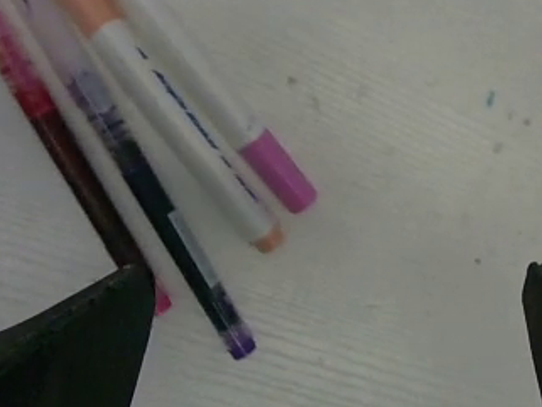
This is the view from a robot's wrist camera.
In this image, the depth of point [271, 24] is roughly 0.231 m.
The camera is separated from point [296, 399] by 0.253 m.
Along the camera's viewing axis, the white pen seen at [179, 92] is 0.229 m out.
